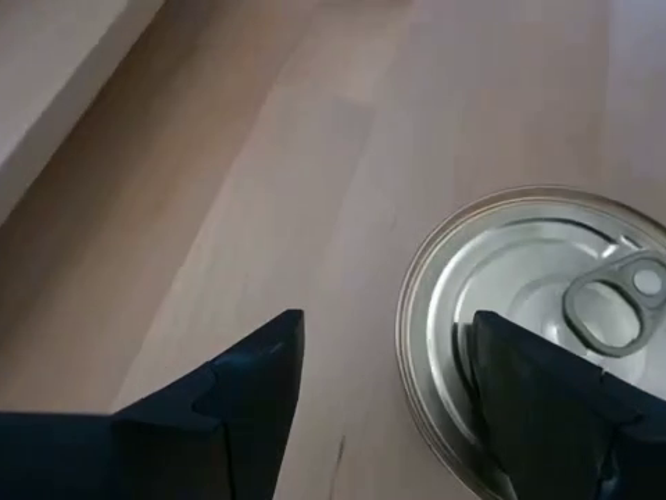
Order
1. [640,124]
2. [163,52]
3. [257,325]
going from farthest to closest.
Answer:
[163,52], [640,124], [257,325]

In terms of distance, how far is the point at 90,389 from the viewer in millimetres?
140

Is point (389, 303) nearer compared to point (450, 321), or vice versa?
point (450, 321)

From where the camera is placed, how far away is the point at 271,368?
2.99 inches

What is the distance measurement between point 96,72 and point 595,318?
161 mm

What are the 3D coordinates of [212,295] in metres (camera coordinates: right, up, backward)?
(-0.040, -0.015, -0.151)

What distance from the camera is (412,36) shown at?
193mm

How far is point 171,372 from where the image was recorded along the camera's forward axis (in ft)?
0.46

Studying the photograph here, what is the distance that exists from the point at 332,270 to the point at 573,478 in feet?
0.32

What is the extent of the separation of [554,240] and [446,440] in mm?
58

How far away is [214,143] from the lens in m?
0.17

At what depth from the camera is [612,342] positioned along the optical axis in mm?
105

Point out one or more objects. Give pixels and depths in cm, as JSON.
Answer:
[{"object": "pull-tab lid", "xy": [579, 327], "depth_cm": 10.3}]

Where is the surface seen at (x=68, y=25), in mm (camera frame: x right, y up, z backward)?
(-83, 70, -142)

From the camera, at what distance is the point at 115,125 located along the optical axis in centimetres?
18.1

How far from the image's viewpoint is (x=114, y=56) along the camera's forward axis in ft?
0.49

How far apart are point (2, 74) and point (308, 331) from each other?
0.391 ft

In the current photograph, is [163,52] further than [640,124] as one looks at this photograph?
Yes
